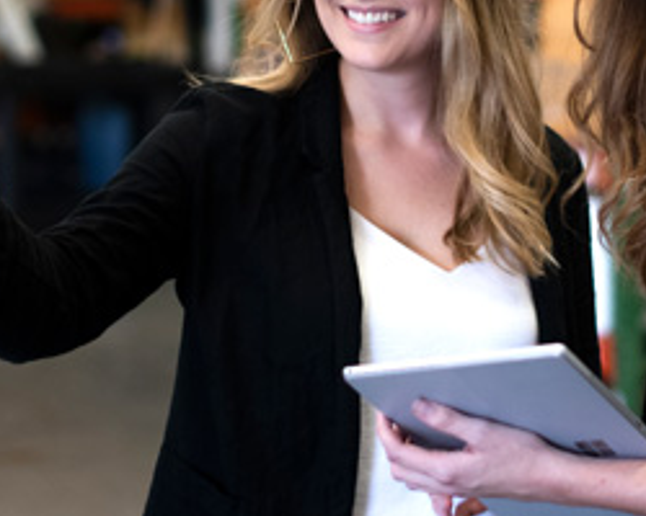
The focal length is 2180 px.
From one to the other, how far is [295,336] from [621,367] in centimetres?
409

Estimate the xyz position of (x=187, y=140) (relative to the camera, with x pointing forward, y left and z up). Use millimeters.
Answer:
(2224, 137, 119)

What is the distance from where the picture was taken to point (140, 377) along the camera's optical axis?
24.1 ft

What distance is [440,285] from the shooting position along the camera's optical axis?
2226mm

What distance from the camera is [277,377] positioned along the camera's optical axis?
85.3 inches

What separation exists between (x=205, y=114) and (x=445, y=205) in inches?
10.6

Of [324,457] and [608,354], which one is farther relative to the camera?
[608,354]

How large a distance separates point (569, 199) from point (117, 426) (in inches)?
174

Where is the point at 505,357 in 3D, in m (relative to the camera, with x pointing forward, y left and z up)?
(1.72, -0.14, -0.08)

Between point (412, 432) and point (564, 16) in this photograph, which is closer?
point (412, 432)

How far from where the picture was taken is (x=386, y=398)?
1.87 meters

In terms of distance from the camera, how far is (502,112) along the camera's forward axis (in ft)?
7.55

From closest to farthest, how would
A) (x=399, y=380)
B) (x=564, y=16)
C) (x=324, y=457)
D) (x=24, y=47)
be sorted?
(x=399, y=380)
(x=324, y=457)
(x=564, y=16)
(x=24, y=47)

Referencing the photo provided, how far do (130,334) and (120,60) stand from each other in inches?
108

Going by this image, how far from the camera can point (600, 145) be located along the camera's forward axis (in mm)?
2206

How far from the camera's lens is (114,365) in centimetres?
758

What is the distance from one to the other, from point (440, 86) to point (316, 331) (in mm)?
333

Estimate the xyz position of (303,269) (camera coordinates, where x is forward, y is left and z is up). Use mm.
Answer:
(2186, 19, -12)

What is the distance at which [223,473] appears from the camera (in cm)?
217

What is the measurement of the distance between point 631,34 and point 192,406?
1.88 ft

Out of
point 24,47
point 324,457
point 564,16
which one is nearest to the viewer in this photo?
point 324,457

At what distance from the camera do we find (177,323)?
336 inches
